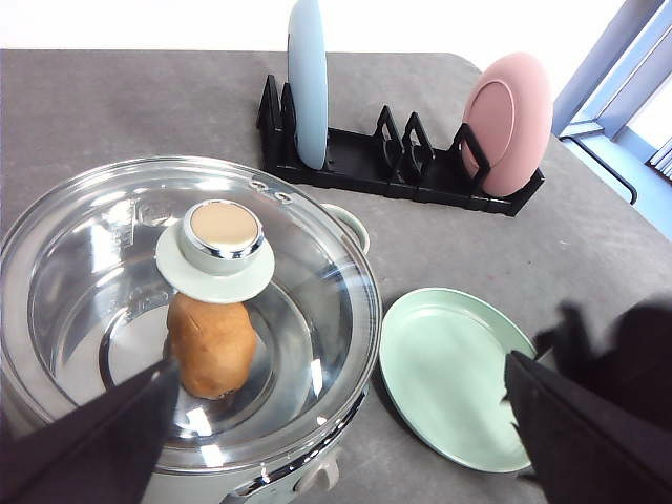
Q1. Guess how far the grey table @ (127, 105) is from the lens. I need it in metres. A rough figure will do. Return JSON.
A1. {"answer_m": 0.63}

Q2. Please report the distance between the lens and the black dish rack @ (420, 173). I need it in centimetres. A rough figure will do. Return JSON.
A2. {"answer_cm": 68}

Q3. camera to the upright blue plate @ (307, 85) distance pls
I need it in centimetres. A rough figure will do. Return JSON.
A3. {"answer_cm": 51}

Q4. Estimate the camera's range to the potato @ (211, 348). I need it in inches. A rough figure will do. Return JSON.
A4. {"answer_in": 13}

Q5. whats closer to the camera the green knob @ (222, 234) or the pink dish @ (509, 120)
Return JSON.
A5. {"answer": "green knob"}

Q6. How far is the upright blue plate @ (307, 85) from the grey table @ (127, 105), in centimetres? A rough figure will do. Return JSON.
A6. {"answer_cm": 27}

